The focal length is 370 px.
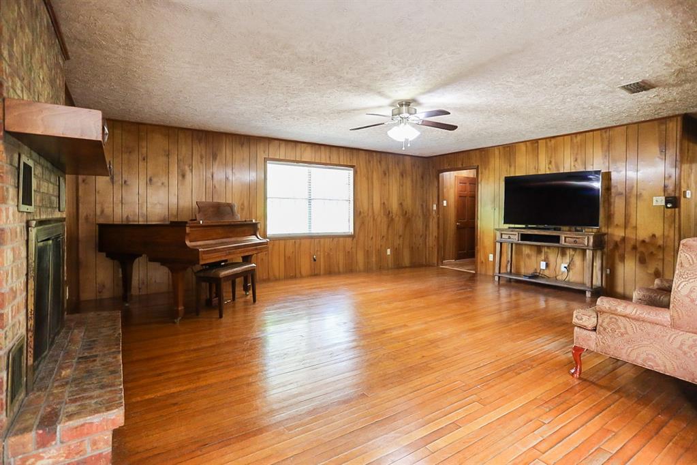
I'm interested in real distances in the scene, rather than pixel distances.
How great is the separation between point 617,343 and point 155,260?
12.9 ft

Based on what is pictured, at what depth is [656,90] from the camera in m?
3.57

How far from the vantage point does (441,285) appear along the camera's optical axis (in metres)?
5.70

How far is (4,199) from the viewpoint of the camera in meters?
1.33

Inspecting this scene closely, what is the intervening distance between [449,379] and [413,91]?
268cm

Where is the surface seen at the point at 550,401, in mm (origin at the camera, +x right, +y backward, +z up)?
(1211, -2199, -1017)

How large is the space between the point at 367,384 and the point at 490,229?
5.14 m

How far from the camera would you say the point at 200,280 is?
154 inches

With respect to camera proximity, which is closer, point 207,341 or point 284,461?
point 284,461

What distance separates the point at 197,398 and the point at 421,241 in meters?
6.32

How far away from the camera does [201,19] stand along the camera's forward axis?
2.35m

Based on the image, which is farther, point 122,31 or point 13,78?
point 122,31

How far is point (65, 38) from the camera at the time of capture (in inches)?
101

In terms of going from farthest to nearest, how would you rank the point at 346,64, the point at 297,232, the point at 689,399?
the point at 297,232 > the point at 346,64 > the point at 689,399

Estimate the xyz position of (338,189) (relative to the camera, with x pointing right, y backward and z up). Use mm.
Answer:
(-179, -6855, 810)

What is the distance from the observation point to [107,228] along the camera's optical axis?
4168 millimetres

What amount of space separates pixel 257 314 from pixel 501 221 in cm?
466

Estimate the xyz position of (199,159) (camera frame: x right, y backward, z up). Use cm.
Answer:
(-219, -541, 108)

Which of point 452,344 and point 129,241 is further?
point 129,241

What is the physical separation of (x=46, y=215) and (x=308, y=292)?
11.0 feet

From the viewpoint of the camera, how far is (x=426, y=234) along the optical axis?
26.3 feet

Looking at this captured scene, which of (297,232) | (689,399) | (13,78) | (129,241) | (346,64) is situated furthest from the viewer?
(297,232)

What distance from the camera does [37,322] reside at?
1.84 metres
